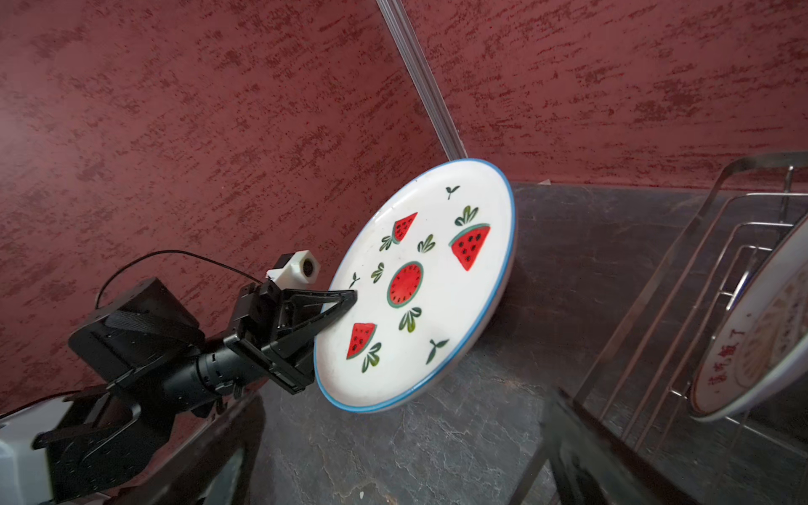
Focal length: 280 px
- If the image were mirrored left to right before planning, on which side, right or left, would the dish rack near x=733, y=460 appear? Return JSON.
- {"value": "left"}
- Does moving the dish rack near x=733, y=460 to the image centre require decreasing its x-coordinate? Return JSON.
- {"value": "yes"}
